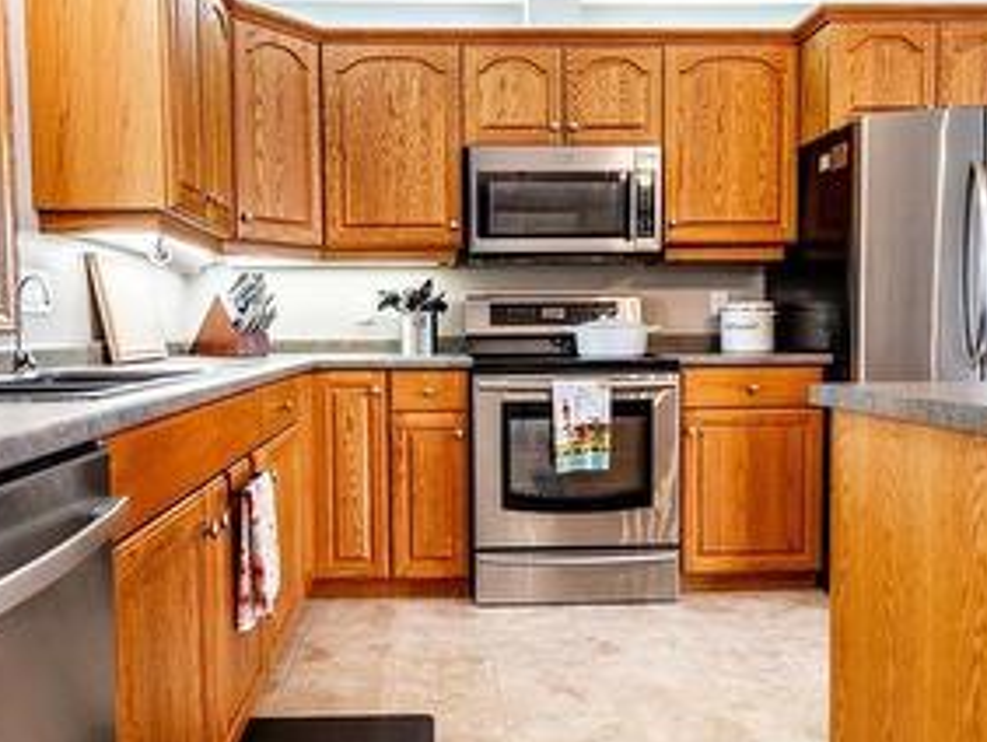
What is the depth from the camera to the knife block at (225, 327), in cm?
340.8
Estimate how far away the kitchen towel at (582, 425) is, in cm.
319.1
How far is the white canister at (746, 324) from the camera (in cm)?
366.8
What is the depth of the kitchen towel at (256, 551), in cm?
204.7
